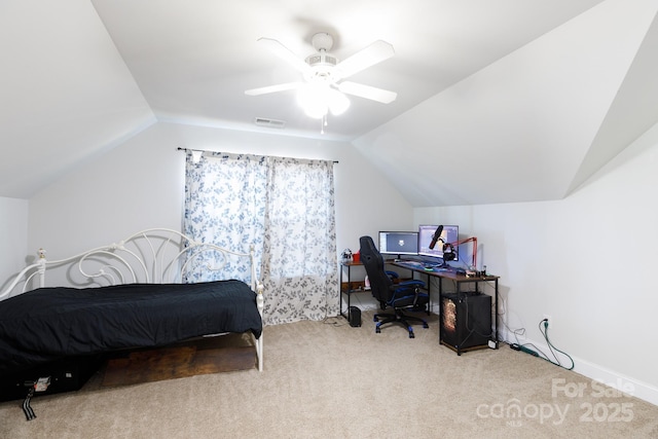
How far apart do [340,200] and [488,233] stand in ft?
6.23

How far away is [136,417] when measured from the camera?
2.14 meters

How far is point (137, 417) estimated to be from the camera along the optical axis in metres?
2.14

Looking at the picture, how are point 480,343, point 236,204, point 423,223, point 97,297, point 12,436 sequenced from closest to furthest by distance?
point 12,436
point 97,297
point 480,343
point 236,204
point 423,223

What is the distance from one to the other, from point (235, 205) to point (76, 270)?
5.73ft

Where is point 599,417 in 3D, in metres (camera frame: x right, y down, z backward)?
(1.78, 1.31, -2.10)

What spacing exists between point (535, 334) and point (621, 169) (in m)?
1.66

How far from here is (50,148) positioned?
2547 millimetres

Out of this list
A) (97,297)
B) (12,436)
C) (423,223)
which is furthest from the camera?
(423,223)

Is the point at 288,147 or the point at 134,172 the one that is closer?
the point at 134,172

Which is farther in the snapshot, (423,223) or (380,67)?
(423,223)

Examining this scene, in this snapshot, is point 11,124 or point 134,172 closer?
point 11,124

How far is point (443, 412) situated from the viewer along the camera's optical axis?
7.13ft

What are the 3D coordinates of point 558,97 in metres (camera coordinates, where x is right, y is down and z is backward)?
(1.55, -0.82, -2.15)

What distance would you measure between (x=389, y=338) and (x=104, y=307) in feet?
8.77

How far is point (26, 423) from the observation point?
6.80ft

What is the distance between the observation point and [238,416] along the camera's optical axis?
7.05ft

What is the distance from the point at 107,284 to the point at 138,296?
94 centimetres

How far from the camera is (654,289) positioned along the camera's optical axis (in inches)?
88.7

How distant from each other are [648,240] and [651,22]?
149cm

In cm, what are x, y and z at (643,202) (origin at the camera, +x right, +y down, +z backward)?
(227, -13, -231)

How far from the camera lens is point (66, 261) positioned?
3.28 metres

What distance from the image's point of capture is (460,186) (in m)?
3.72
